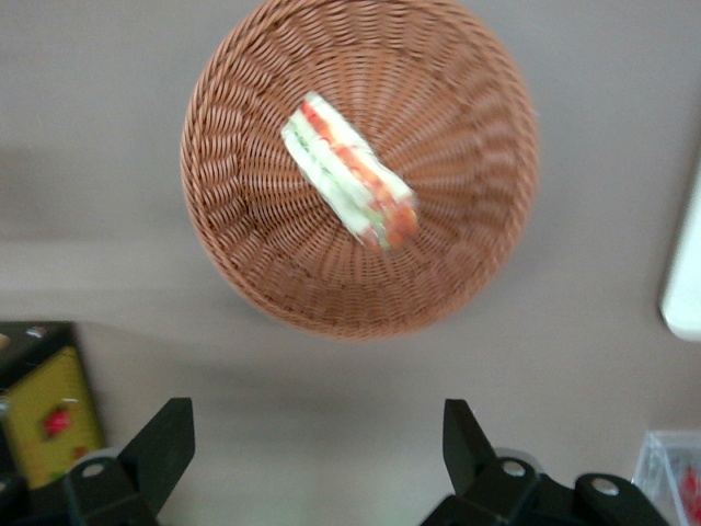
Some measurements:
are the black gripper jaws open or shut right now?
they're open, with a wide gap between them.
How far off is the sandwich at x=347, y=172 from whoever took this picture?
about 29.9 centimetres
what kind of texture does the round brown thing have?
it has a woven, wicker-like texture.
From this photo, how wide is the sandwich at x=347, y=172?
about 4.8 centimetres
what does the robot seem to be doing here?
probably moving food into or out of a container
